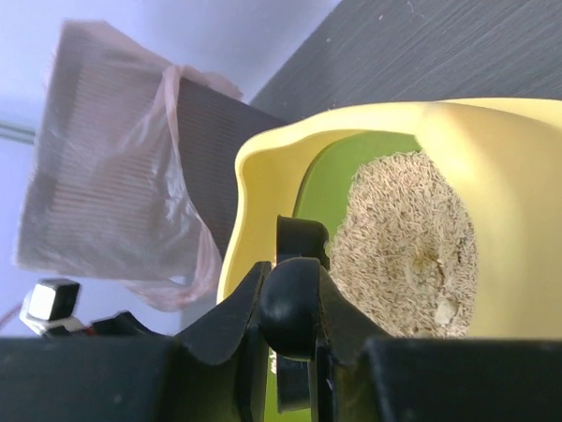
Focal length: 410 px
What's the distance to the point at (554, 263) from the camera position? In cm, please. Leave out the unit. -> 13.6
What's the distance to the point at (207, 218) from the camera position? In cm, please. Leave out the unit. -> 41.6
What's the distance to the point at (88, 233) from the camera position? In cm, please. Leave out the unit. -> 36.7
What's the distance to the point at (91, 144) from the camera position? In cm, please. Leave out the unit. -> 35.6
What's the distance to the point at (361, 263) from the camera position? In cm, please. Leave out the unit. -> 37.1
What's the distance to the point at (488, 334) from the camera position? In cm, please. Leave out the unit. -> 13.5
How far into the scene is the point at (406, 191), counting from the camera? In cm, please. Leave out the unit. -> 32.5
